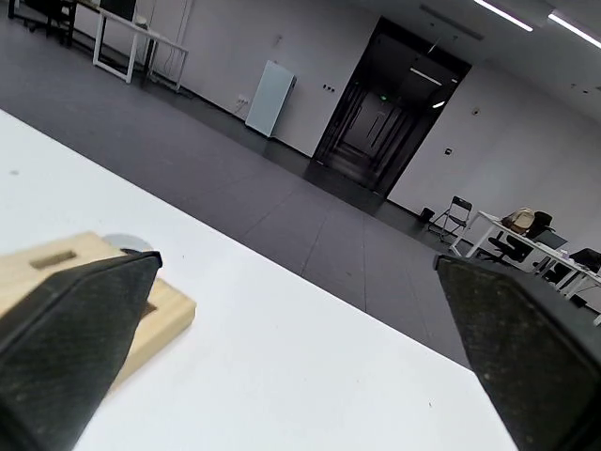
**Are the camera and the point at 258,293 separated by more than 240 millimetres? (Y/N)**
Y

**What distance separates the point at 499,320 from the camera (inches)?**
about 2.6 inches

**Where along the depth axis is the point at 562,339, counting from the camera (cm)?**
about 5.1 centimetres

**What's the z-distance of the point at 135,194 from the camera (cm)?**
about 42.0 centimetres

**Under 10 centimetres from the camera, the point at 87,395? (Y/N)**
Y

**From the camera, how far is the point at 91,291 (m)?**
about 0.064 metres

